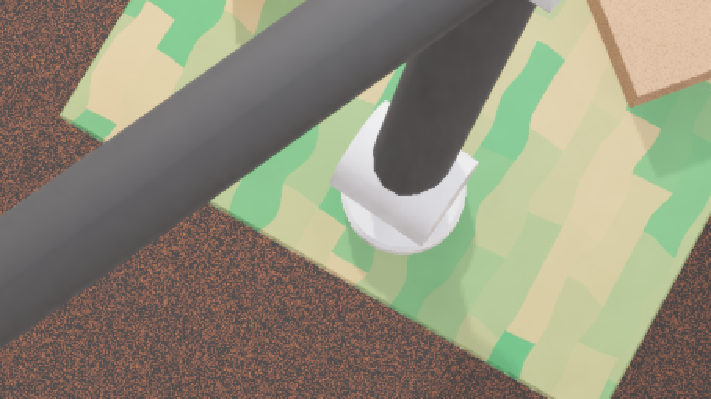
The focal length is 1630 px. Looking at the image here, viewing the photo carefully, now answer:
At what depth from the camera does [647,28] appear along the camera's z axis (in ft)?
4.540

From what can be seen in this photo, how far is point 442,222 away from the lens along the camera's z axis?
4.543 ft

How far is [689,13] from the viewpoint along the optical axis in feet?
4.543

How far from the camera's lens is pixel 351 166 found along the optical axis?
1.262 meters

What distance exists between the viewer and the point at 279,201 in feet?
4.678

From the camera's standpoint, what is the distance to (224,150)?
2.957ft

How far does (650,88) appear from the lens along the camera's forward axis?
1377 millimetres

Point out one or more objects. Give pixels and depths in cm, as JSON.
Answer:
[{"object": "box", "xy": [661, 7], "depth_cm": 138.6}]

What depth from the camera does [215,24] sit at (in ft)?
4.747
